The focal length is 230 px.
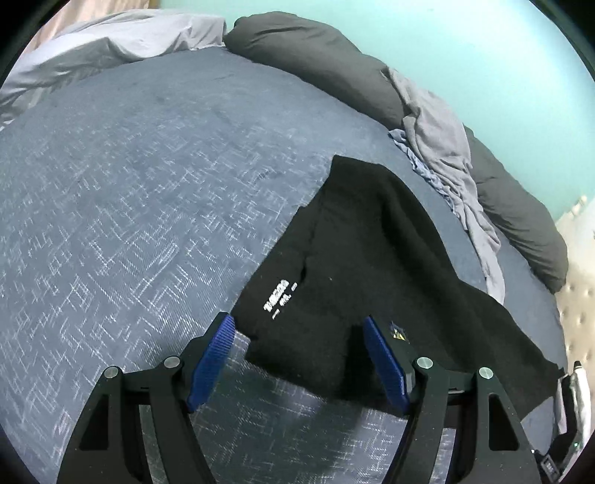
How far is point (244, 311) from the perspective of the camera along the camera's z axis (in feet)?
0.432

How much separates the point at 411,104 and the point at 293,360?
0.663 meters

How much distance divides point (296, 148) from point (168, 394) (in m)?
0.315

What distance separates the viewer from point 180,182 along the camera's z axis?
0.607 feet

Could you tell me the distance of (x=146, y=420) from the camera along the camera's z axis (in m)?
0.082

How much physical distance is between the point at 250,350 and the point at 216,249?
79mm

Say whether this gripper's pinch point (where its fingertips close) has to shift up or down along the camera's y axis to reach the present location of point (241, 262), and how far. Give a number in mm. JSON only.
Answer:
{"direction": "up", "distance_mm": 28}

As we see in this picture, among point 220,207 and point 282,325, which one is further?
point 220,207

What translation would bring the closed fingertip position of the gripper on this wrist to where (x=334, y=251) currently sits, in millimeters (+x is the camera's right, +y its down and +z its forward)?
(28, -37, 43)

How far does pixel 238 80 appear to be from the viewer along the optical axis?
405 mm

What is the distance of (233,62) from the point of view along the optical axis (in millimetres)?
479

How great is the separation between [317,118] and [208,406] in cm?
47.8

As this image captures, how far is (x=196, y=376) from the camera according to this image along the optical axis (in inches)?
2.62

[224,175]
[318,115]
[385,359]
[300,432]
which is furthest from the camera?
[318,115]

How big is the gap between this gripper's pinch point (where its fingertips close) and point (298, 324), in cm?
0.7

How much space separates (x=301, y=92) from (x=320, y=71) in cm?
13.2

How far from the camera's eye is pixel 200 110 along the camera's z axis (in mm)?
275

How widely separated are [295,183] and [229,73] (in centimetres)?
43.5

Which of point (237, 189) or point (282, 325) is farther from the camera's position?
point (237, 189)

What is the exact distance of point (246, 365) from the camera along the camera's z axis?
126 millimetres

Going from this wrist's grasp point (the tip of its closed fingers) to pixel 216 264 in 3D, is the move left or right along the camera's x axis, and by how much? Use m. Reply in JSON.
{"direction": "left", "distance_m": 0.058}

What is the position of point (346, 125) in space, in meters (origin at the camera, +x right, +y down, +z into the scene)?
(0.107, -0.285, 0.446)

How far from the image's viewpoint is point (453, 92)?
0.601 m

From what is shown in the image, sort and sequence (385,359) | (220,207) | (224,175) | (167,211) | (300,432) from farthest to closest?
(224,175) → (220,207) → (167,211) → (300,432) → (385,359)

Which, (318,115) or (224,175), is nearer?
(224,175)

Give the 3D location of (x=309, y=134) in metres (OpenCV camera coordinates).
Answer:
(0.019, -0.199, 0.346)

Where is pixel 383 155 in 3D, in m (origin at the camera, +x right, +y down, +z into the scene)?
(0.179, -0.205, 0.425)
